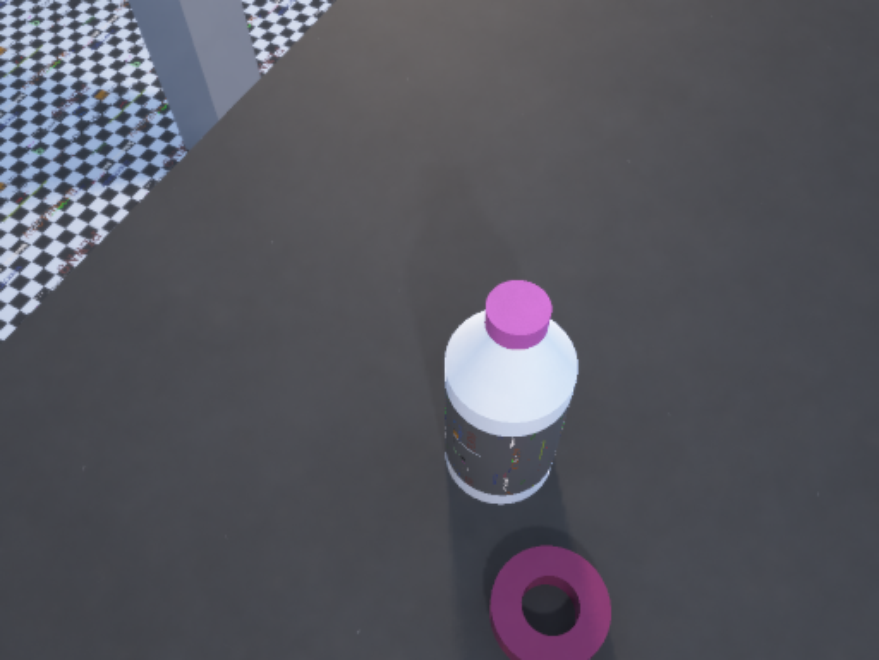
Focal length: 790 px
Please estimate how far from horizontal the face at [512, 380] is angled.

approximately 58°

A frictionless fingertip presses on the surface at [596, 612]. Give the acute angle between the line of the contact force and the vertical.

approximately 0°

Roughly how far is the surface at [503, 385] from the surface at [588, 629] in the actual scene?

approximately 6 in

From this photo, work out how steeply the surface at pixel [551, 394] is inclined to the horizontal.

approximately 58°

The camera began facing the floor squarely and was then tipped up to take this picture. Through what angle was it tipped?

approximately 32°

